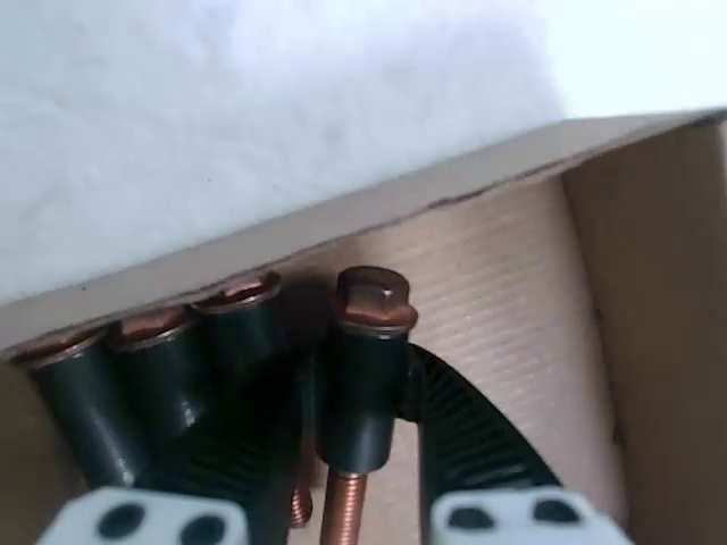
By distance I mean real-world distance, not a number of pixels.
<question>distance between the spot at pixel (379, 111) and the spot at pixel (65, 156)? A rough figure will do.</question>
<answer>74 millimeters.</answer>
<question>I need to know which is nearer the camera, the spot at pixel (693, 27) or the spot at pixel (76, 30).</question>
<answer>The spot at pixel (76, 30).</answer>
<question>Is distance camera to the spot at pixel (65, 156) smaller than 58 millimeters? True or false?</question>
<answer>False.</answer>
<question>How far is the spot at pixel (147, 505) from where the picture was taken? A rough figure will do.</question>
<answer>74 millimeters.</answer>
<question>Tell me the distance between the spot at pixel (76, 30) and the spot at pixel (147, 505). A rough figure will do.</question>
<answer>101 millimeters.</answer>
